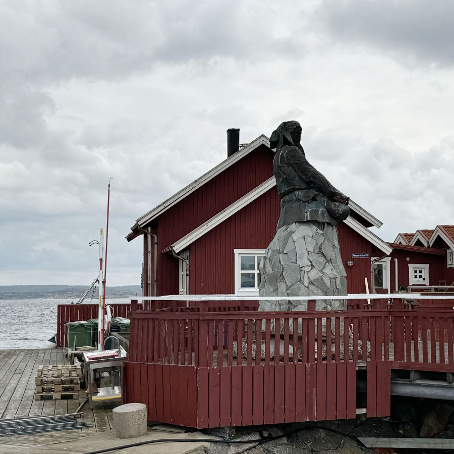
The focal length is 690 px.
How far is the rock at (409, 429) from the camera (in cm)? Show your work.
Edges: (397, 431), (418, 431)
Actual span ≈ 34.1 cm
Span in pixels = 418 - 397 = 21 px
Depth = focal length * actual span / span in pixels = 690 * 34.1 / 21 = 1120.4 cm
